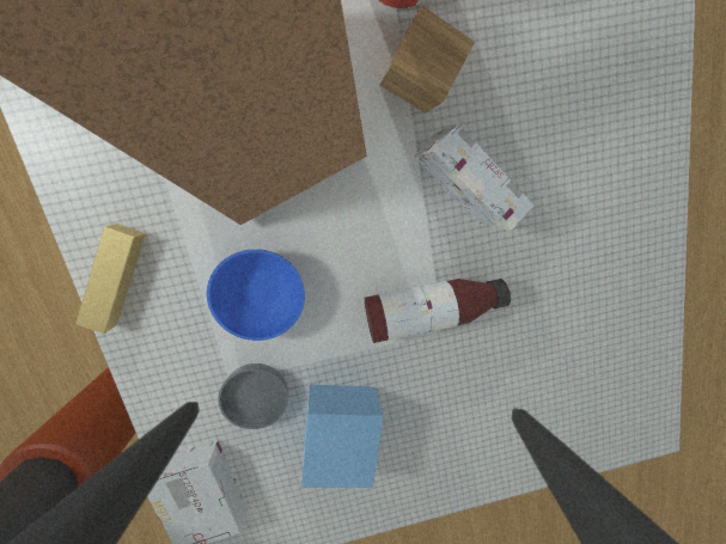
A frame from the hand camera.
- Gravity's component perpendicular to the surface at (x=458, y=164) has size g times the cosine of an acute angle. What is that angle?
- 1 degree
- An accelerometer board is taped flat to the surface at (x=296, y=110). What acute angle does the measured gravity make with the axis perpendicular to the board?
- 65 degrees
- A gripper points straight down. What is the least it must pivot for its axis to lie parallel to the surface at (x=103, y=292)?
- 90 degrees
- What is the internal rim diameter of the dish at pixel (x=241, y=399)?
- 6.8 cm
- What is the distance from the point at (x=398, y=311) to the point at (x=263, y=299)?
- 14.0 cm
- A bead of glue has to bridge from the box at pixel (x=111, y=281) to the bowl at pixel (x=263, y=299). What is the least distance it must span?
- 7.5 cm
